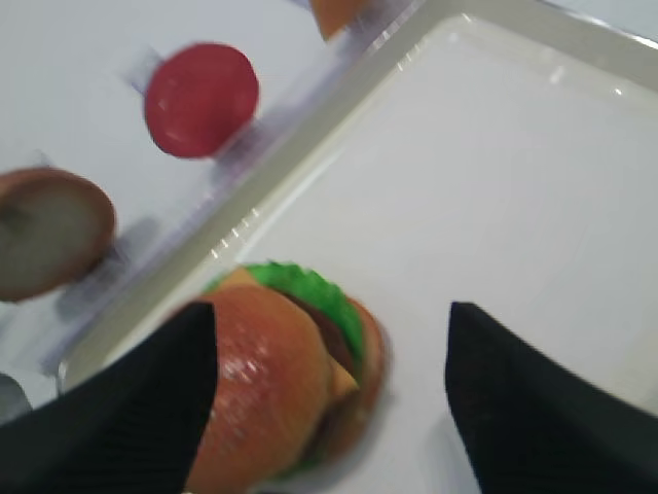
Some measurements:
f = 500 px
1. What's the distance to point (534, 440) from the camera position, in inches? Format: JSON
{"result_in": 3.0}
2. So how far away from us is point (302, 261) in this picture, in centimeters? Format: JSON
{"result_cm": 30.4}
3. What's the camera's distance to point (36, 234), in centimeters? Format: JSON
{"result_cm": 30.2}
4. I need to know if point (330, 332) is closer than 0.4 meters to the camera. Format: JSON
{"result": true}
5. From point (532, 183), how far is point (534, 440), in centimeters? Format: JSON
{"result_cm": 22.6}
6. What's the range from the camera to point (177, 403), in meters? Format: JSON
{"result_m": 0.095}
